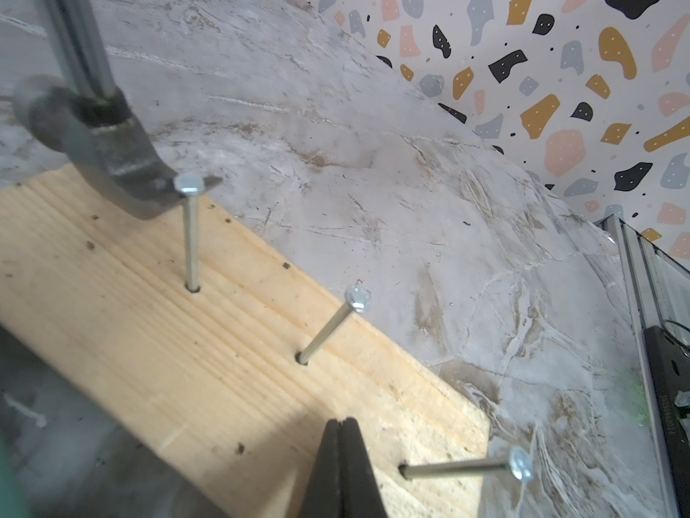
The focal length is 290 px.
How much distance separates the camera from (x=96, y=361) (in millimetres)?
85

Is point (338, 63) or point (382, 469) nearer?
point (382, 469)

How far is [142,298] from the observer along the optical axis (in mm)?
99

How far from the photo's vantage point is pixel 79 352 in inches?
3.32

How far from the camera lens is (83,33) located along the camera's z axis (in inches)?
2.40

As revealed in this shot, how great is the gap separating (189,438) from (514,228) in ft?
1.07

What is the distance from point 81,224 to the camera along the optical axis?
105 mm

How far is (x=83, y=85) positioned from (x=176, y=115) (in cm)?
16.6

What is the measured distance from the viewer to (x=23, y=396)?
0.10m

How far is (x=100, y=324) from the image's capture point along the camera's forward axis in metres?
0.09

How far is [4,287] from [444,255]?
0.785ft

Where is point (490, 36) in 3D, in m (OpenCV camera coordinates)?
(0.198, -0.283, 0.409)

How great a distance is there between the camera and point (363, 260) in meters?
0.20

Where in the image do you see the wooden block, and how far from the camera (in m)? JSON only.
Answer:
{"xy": [111, 323], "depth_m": 0.091}

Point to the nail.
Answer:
[190,233]

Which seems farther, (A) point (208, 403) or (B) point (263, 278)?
(B) point (263, 278)

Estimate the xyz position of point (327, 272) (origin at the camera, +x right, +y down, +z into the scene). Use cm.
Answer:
(-1.1, 0.8, 18.4)

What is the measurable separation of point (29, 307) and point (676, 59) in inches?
22.69

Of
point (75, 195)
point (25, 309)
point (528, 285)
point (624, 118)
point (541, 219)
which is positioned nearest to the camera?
point (25, 309)
